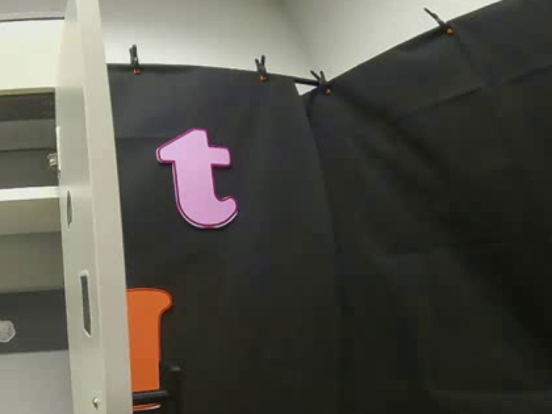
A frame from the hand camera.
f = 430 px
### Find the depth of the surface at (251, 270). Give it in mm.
About 1021mm.

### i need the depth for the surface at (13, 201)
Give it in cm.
About 39.1cm.

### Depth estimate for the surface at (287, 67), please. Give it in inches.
About 52.5in.

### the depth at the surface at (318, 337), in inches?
About 41.8in.

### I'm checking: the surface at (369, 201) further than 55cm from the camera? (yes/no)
Yes.

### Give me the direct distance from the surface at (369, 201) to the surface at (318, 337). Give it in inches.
About 16.5in.

